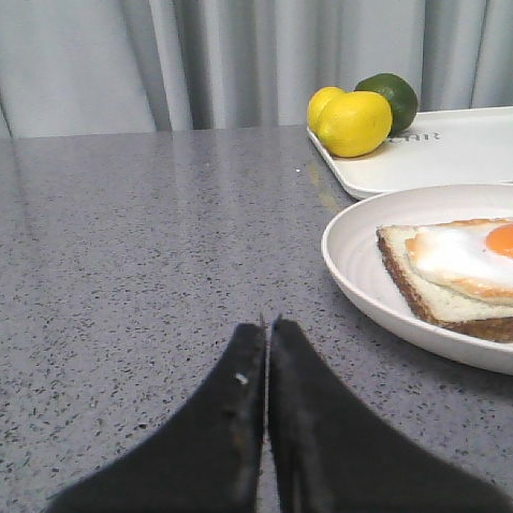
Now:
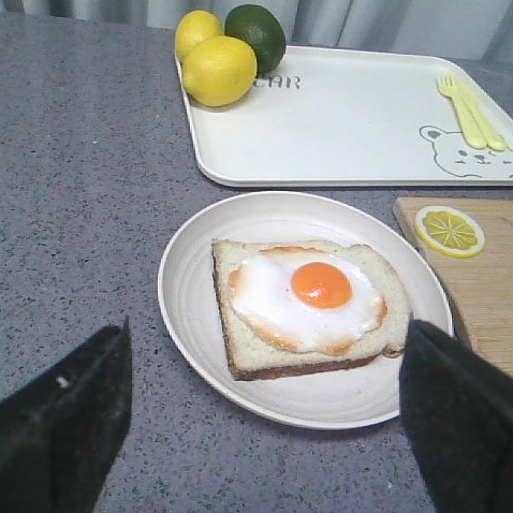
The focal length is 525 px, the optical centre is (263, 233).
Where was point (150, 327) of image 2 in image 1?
[319, 310]
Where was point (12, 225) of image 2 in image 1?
[165, 246]
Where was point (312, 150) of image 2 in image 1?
[470, 174]
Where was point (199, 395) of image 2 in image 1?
[393, 366]
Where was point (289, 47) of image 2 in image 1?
[419, 112]
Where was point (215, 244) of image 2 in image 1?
[380, 230]
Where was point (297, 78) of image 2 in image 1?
[435, 133]
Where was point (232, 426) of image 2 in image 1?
[448, 395]
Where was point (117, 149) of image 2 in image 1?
[262, 192]
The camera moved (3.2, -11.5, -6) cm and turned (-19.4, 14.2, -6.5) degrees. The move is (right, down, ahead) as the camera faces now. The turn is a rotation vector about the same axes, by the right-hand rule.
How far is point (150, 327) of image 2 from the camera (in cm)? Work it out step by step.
In image 1: (319, 310)
Lens distortion: small
Without the rotation = (319, 310) rotated by (19.4, -14.2, 6.5) degrees = (188, 128)
Disparity in y = 128 − 327 = -199 px
Pixels from centre = 128 − 233 = -105 px
Depth = (focal length × move down − pixels from centre × move ahead) / disparity = (525 × (-11.5) − (-105) × (-6)) / (-199) = (-6037.5 − 630) / (-199) = -6667.5 / (-199) = 33.5 cm
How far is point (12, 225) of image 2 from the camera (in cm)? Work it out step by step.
In image 1: (165, 246)
Lens distortion: small
Without the rotation = (165, 246) rotated by (19.4, -14.2, 6.5) degrees = (20, 34)
Disparity in y = 34 − 225 = -191 px
Pixels from centre = 34 − 233 = -199 px
Depth = (focal length × move down − pixels from centre × move ahead) / disparity = (525 × (-11.5) − (-199) × (-6)) / (-191) = (-6037.5 − 1194) / (-191) = -7231.5 / (-191) = 37.9 cm
